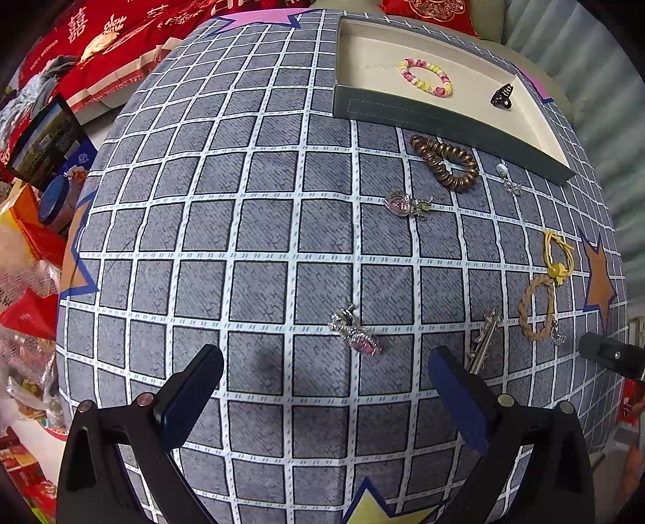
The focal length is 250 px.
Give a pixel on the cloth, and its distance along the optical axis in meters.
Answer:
(258, 225), 0.152 meters

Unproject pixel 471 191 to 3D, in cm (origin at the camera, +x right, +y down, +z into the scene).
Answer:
(12.0, -6.9, 17.1)

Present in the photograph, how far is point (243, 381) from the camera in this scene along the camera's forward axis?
132 mm

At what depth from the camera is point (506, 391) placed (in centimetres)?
13.7

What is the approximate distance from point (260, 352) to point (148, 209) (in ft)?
0.45

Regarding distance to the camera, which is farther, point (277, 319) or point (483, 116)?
point (483, 116)

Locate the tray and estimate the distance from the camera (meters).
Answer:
(443, 117), 0.156 meters

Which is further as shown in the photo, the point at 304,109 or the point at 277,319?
the point at 304,109

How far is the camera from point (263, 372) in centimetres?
13.4

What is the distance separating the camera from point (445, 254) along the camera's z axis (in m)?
0.16

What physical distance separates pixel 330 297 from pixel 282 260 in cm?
3.7

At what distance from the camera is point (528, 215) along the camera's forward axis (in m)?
0.17

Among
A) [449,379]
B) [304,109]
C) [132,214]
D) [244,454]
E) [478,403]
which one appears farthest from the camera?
[304,109]

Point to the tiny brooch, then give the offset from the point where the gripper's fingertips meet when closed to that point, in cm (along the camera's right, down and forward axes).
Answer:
(355, 332), offset (1.7, -0.2, 1.0)

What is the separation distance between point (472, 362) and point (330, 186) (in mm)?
152

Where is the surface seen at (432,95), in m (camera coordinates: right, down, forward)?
(0.112, -0.189, 0.192)

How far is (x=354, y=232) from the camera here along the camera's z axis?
155 mm

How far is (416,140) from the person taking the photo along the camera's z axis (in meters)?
0.16

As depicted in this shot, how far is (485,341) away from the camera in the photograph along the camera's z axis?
0.14 m

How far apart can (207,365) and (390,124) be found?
0.21 m
